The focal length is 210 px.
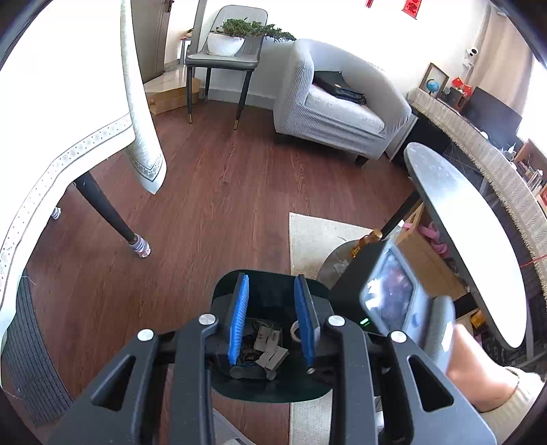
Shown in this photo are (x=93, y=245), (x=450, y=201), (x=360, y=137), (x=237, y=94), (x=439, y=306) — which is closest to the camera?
(x=439, y=306)

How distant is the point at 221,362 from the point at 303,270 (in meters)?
0.662

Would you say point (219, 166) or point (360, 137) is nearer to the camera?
point (219, 166)

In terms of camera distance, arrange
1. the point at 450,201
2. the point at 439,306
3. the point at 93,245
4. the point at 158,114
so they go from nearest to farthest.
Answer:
the point at 439,306 < the point at 450,201 < the point at 93,245 < the point at 158,114

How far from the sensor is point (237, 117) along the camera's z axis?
112.4 centimetres

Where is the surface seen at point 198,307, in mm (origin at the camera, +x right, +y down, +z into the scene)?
(-212, 232, 550)

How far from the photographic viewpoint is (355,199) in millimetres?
1027

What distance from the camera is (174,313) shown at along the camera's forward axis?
520 millimetres

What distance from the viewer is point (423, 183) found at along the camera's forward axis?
22.6 cm

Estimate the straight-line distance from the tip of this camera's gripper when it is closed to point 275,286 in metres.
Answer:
0.280

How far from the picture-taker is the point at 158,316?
499 mm

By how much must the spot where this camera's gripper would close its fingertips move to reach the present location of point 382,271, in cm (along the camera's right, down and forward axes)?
(7.9, -0.3, 0.3)

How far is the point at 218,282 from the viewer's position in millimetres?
328

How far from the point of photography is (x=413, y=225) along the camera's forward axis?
342mm

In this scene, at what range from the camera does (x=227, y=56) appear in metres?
0.914

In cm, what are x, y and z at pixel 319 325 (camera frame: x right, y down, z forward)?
(2.0, 4.1, 7.8)

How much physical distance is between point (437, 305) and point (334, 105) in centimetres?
102.9

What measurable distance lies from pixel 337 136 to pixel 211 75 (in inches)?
41.79

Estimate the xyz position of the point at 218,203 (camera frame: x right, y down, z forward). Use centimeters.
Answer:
(-20.7, -8.9, 79.7)

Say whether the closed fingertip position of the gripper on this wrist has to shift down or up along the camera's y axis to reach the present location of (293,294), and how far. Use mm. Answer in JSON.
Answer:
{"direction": "down", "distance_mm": 106}

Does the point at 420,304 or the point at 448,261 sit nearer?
the point at 420,304

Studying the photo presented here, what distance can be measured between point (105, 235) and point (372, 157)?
1.421 meters

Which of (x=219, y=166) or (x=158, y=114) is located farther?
(x=158, y=114)

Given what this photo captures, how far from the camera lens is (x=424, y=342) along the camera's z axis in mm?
107

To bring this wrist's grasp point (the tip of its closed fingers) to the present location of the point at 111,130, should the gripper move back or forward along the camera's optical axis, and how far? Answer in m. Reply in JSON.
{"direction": "forward", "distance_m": 0.078}

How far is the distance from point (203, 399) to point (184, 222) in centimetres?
73.0

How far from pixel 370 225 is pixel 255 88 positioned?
126.7cm
